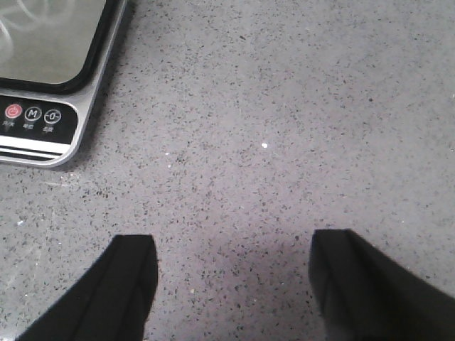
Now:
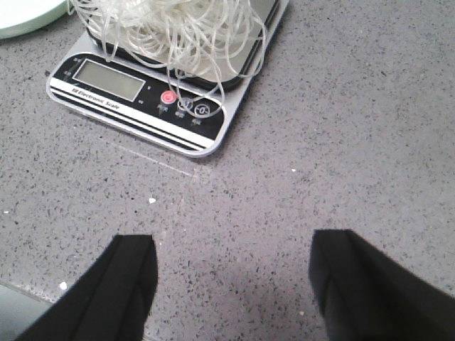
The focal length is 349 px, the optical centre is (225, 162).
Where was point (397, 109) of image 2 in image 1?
[260, 69]
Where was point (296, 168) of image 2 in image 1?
[169, 150]
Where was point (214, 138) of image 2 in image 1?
[69, 142]
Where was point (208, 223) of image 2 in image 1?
[84, 230]
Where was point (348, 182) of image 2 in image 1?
[222, 151]
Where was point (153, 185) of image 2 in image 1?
[19, 206]
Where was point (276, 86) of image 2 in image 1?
[137, 73]
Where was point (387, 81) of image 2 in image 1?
[246, 44]
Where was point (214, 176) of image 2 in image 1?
[84, 180]
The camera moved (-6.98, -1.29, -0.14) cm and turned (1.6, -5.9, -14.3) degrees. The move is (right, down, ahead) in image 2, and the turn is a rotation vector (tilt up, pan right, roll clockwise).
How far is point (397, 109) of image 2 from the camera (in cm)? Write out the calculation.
In image 1: (260, 69)
Lens distortion: small
Without the rotation = (260, 69) rotated by (-1.6, 5.9, 14.3) degrees = (317, 94)
Parallax in x = 317 - 397 = -80 px
Pixels from centre = 317 - 225 = 92 px
Depth = (focal length * move right - pixels from centre * move ahead) / parallax = (349 * (-6.98) - 92 * (-0.14)) / (-80) = (-2436.02 - (-12.88)) / (-80) = -2423.14 / (-80) = 30.3 cm
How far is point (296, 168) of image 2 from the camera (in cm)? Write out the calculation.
In image 1: (169, 150)
Lens distortion: small
Without the rotation = (169, 150) rotated by (-1.6, 5.9, 14.3) degrees = (208, 151)
Parallax in x = 208 - 296 = -88 px
Pixels from centre = 208 - 225 = -17 px
Depth = (focal length * move right - pixels from centre * move ahead) / parallax = (349 * (-6.98) - (-17) * (-0.14)) / (-88) = (-2436.02 - 2.38) / (-88) = -2438.4 / (-88) = 27.7 cm
